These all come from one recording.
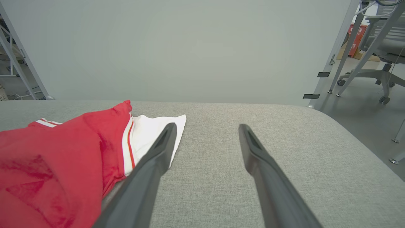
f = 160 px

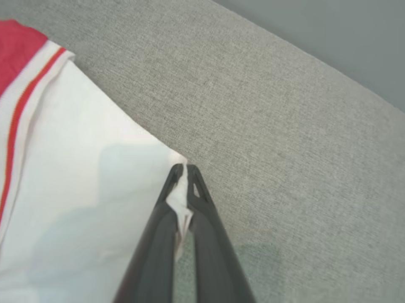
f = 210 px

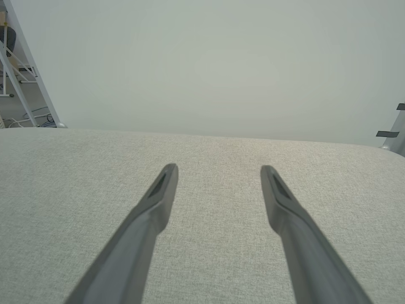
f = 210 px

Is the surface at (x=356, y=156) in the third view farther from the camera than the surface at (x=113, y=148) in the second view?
Yes

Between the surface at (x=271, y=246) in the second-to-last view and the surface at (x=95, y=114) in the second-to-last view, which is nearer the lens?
The surface at (x=95, y=114) in the second-to-last view

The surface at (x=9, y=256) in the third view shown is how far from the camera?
23.7 centimetres

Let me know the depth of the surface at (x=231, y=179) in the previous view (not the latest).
14.4 centimetres

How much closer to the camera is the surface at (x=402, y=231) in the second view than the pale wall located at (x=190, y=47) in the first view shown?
36.9 centimetres

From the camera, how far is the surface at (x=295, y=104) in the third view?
61.6 centimetres

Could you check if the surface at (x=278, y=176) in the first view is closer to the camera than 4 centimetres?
No

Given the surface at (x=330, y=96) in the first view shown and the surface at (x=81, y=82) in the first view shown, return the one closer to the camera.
The surface at (x=81, y=82) in the first view shown

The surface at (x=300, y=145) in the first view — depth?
27.8 centimetres

